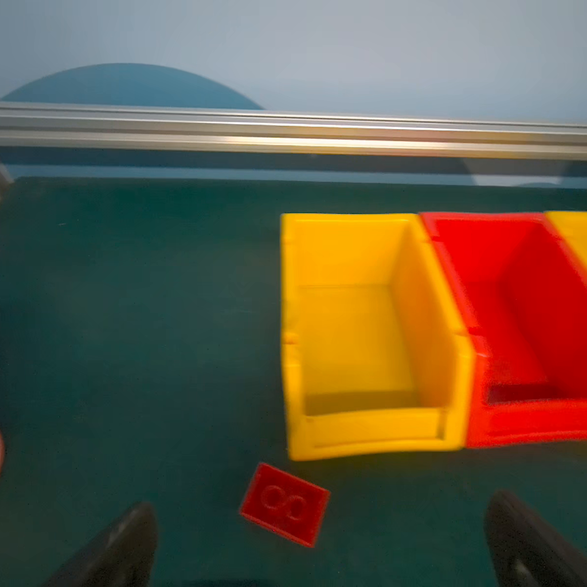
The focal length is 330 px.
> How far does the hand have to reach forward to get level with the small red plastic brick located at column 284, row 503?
Approx. 7.5 cm.
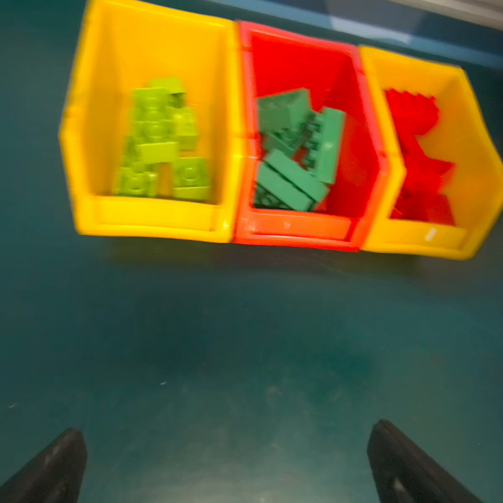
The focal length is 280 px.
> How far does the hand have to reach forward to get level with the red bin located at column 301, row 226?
Approx. 16.4 cm.
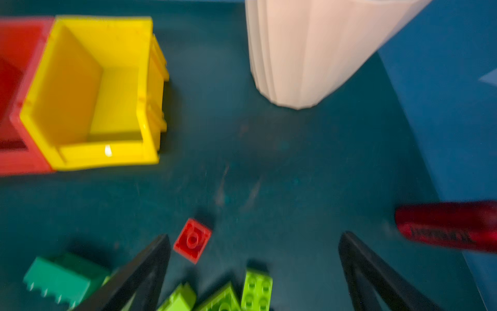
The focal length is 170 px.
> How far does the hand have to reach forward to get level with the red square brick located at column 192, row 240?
Approx. 8.4 cm.
